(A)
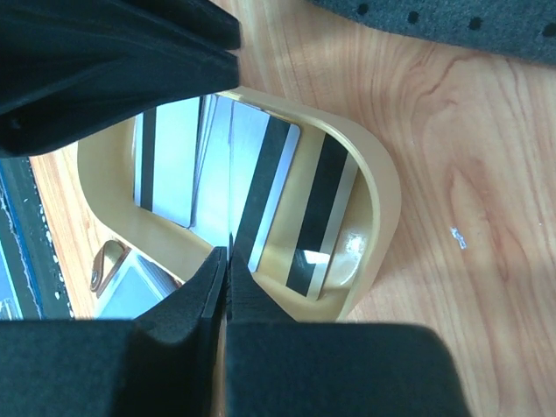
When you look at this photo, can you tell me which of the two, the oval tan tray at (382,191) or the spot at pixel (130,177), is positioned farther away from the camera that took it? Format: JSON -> {"result": "spot at pixel (130,177)"}
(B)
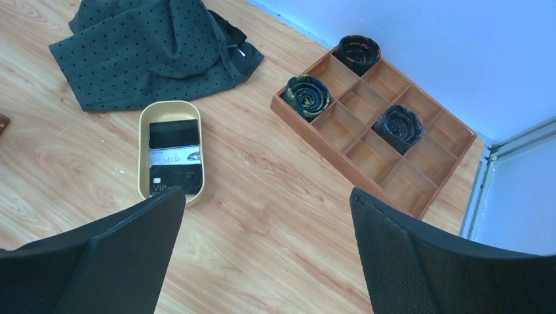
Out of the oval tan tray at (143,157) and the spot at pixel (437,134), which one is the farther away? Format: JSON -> {"result": "spot at pixel (437,134)"}
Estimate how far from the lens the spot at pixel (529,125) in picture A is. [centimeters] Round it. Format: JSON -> {"result_cm": 14}
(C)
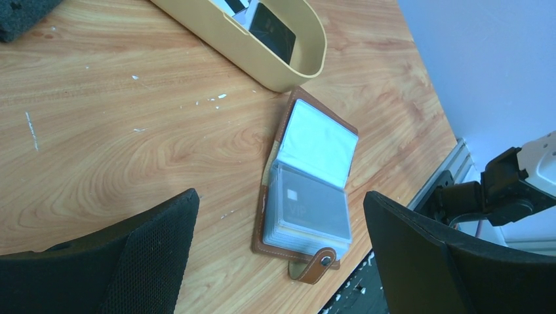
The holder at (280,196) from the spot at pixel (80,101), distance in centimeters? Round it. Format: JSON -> {"result_cm": 15}
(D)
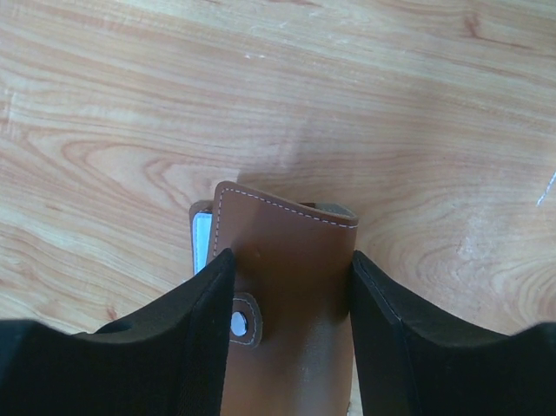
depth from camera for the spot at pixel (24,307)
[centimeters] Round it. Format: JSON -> {"result_cm": 21}
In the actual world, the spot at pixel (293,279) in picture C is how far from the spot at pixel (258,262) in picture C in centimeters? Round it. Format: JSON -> {"result_cm": 3}
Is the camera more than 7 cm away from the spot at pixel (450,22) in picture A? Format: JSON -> {"result": true}
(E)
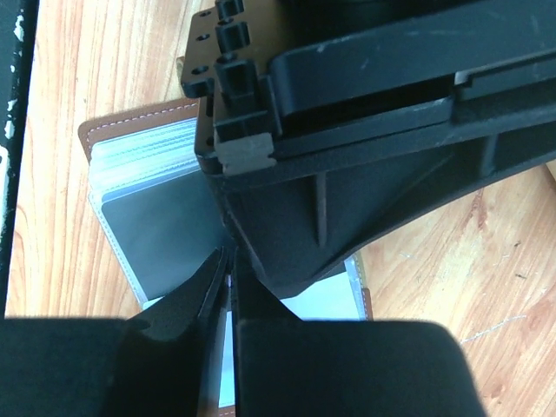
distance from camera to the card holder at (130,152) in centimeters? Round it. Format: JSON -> {"result_cm": 13}
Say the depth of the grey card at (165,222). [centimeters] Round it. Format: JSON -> {"result_cm": 14}
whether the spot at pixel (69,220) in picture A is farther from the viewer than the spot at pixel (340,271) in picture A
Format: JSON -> {"result": true}
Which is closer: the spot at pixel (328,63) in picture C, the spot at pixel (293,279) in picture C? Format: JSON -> {"result": "spot at pixel (293,279) in picture C"}
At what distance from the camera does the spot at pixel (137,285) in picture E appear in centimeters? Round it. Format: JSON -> {"result_cm": 15}
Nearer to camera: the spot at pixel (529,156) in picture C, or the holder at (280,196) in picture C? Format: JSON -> {"result": "holder at (280,196) in picture C"}
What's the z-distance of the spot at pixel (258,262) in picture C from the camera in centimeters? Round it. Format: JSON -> {"result_cm": 23}
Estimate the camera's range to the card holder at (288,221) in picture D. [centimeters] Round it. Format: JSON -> {"result_cm": 13}
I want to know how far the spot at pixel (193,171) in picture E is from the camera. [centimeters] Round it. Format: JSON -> {"result_cm": 14}
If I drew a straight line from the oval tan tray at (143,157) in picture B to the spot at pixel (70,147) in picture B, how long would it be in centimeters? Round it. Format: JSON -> {"result_cm": 14}
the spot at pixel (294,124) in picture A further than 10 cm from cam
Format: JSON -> {"result": true}
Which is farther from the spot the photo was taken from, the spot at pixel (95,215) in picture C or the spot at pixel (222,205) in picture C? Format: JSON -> {"result": "spot at pixel (222,205) in picture C"}
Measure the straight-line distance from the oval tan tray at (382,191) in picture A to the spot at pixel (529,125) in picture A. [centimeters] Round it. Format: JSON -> {"result_cm": 6}
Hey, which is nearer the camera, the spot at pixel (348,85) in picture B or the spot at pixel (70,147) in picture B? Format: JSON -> {"result": "spot at pixel (70,147) in picture B"}
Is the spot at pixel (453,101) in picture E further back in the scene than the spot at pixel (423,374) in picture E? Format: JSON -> {"result": true}
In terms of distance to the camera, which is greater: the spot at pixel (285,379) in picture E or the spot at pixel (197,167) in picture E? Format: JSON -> {"result": "spot at pixel (197,167) in picture E"}
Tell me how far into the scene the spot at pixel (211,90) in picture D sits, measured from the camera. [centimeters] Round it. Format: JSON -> {"result_cm": 16}
